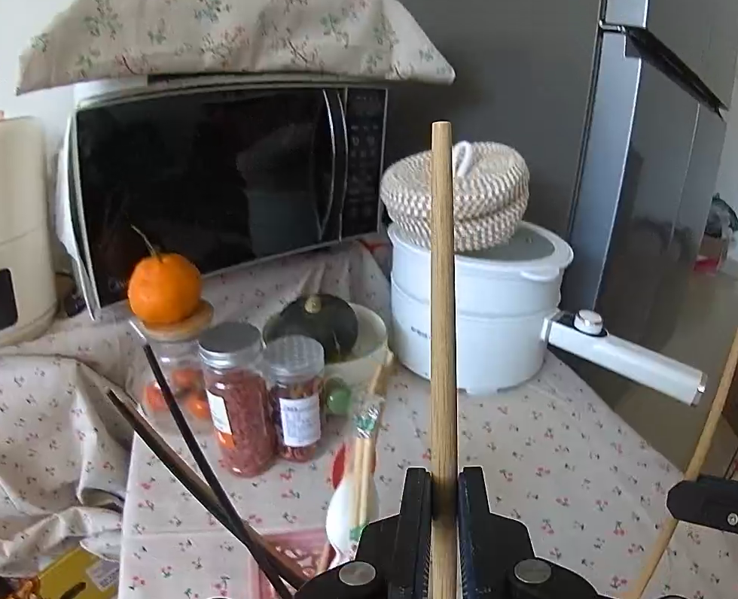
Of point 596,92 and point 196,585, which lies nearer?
point 196,585

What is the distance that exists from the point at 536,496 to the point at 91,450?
0.56m

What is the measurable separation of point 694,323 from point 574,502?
164.3 cm

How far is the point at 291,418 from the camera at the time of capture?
0.44 m

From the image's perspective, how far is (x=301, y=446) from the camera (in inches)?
17.98

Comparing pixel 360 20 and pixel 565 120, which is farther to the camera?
pixel 565 120

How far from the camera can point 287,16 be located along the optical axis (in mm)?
507

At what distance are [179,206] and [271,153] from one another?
14.3 centimetres

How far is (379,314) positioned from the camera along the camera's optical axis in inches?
31.42

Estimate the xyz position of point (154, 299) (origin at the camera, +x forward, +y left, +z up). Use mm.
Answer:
(440, 222, 7)

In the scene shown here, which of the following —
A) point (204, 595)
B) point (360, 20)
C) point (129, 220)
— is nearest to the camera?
point (204, 595)

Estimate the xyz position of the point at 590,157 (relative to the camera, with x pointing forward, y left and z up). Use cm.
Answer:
(62.1, -32.4, 22.7)

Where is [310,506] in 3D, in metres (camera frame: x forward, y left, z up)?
(0.409, 0.061, -0.194)

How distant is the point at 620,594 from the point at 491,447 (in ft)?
0.74

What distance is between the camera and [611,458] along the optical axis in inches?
18.02

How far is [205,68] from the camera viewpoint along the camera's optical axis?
47.4 centimetres

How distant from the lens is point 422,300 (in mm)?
543

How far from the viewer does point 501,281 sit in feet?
1.61

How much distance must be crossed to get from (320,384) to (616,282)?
55.7 centimetres

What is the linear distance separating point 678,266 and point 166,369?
1226 millimetres

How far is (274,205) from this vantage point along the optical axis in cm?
64.0

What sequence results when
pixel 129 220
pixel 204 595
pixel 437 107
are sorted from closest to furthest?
pixel 204 595 < pixel 129 220 < pixel 437 107

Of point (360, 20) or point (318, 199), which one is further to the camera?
point (318, 199)
